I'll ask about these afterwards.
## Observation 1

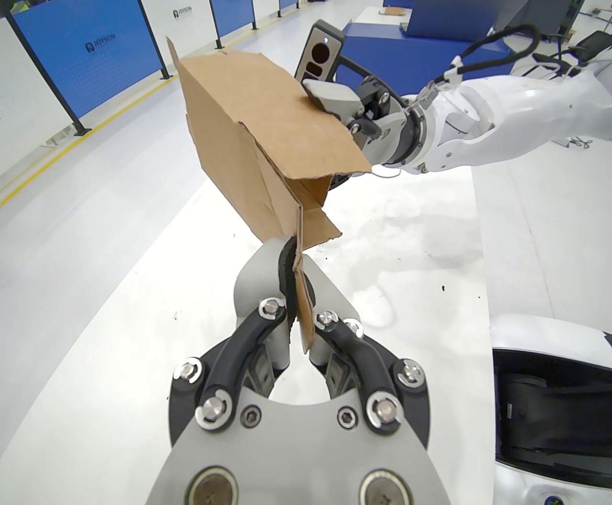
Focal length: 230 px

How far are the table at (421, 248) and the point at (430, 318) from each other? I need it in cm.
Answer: Approx. 13.1 cm.
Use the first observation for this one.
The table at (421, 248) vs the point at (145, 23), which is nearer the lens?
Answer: The table at (421, 248).
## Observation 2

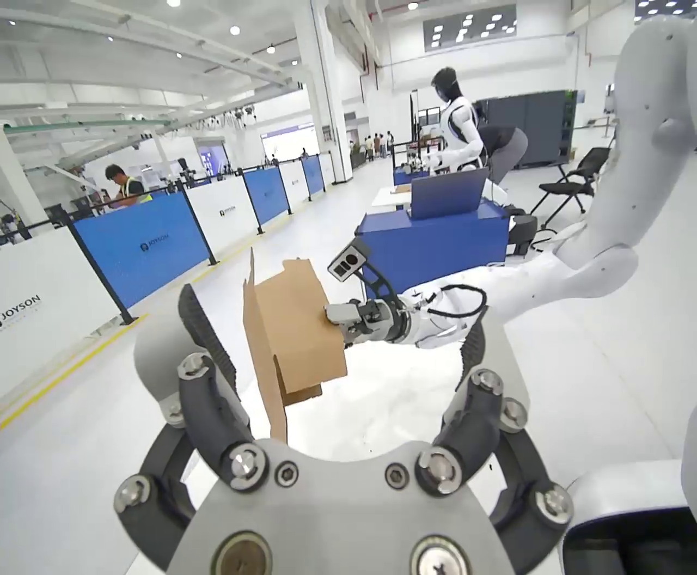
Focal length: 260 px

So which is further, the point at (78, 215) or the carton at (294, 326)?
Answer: The point at (78, 215).
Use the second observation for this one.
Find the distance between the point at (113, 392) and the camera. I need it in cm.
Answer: Approx. 162.5 cm.
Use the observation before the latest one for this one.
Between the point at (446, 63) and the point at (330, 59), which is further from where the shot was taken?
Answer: The point at (446, 63).
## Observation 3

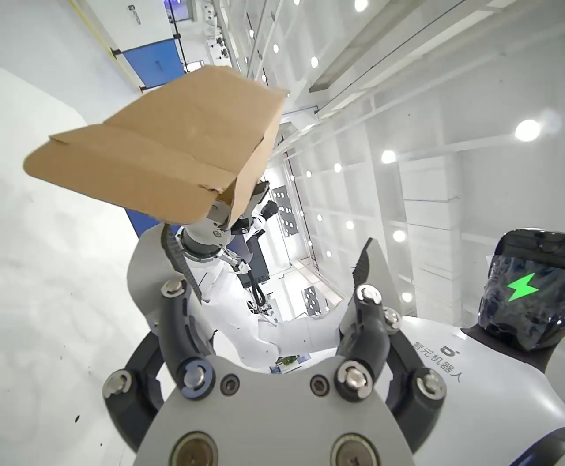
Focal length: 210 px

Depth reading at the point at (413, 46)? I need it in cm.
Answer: Approx. 407.2 cm.
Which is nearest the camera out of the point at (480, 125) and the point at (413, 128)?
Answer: The point at (480, 125).
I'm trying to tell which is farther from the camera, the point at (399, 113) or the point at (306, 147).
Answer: The point at (306, 147).
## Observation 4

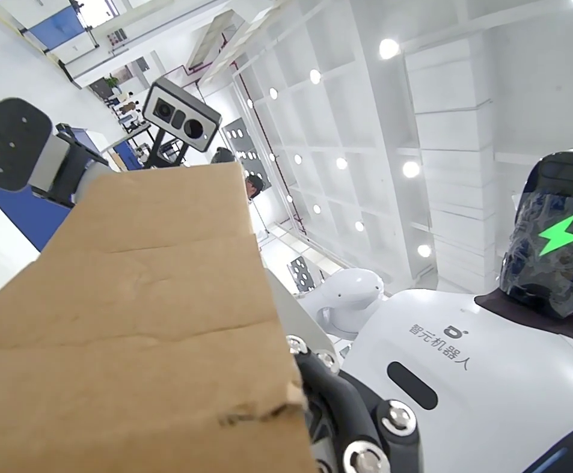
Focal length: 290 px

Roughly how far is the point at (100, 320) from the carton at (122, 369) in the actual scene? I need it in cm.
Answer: Approx. 1.6 cm.
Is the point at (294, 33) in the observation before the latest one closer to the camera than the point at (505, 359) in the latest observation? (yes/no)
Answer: No.
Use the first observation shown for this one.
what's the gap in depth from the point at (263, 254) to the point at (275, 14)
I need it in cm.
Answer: Approx. 436.8 cm.
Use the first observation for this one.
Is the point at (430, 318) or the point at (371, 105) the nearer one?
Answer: The point at (371, 105).
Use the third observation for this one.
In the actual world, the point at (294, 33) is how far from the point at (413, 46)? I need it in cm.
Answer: Approx. 327.8 cm.
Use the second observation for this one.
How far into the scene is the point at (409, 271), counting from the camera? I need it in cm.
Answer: Approx. 118.1 cm.
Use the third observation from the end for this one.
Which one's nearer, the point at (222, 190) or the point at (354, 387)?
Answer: The point at (354, 387).
